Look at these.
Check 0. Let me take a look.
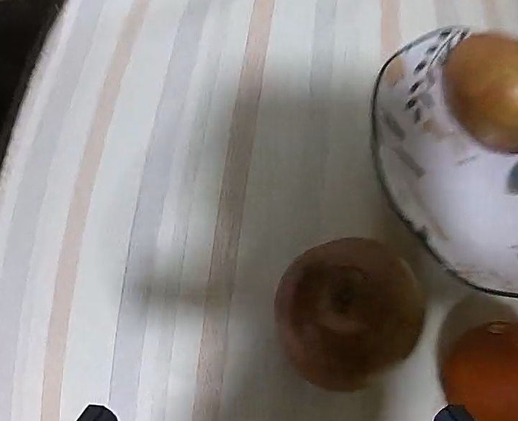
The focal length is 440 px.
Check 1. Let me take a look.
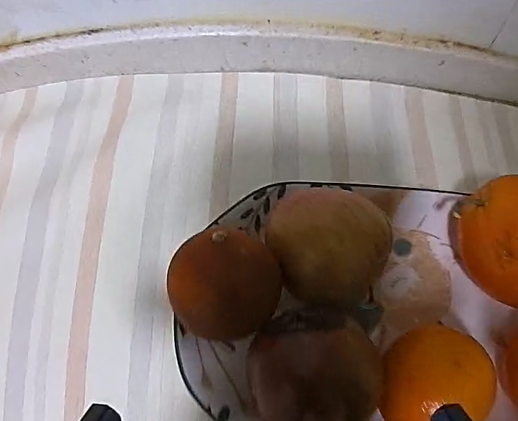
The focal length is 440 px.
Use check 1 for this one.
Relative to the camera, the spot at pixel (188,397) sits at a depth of 228 mm.
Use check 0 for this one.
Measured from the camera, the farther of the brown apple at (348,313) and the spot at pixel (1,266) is the spot at pixel (1,266).
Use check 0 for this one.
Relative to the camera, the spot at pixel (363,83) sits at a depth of 243 mm.
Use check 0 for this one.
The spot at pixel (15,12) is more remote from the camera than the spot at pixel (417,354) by 78 mm.
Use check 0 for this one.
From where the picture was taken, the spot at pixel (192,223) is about 218 mm away.
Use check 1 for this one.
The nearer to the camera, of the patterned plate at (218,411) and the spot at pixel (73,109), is the patterned plate at (218,411).
